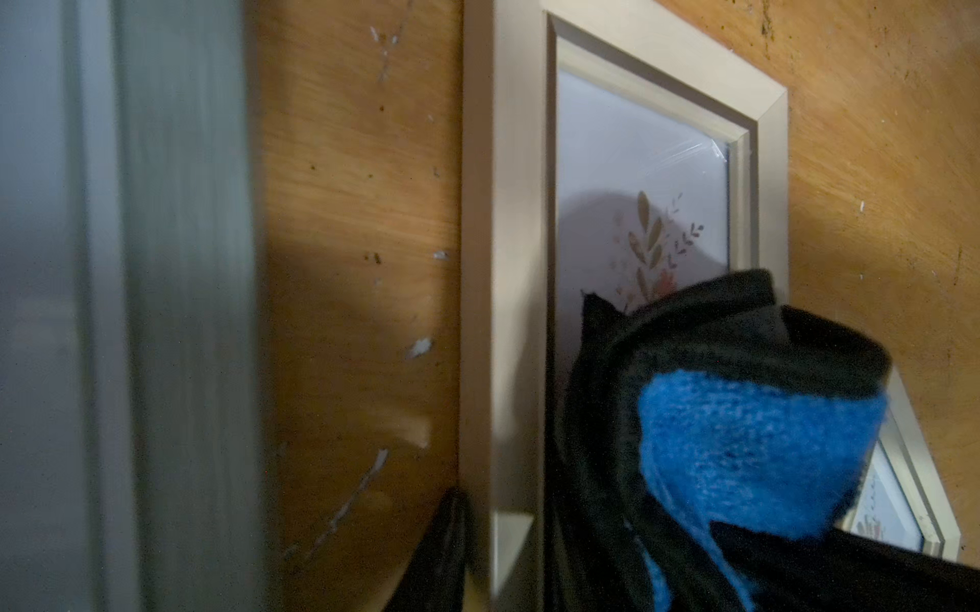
quick check: the cloth near <759, 451> left or right of the tool tip
right
wrist camera: gripper needs up or down to point at the cloth near <759, 451>?
up
